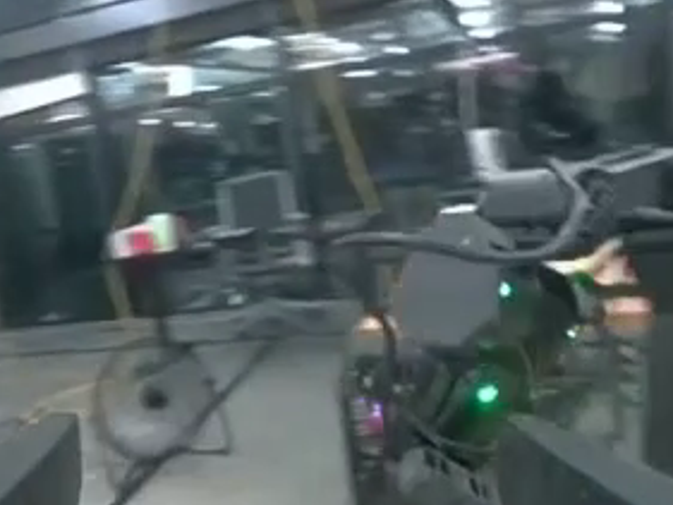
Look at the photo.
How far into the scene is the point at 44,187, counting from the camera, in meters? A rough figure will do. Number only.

5.11

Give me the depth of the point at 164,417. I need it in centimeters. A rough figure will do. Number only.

335

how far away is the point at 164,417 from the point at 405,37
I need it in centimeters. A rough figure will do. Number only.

274

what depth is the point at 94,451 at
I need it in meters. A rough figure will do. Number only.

3.67

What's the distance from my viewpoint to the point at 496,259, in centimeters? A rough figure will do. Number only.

44

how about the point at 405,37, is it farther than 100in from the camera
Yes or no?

yes

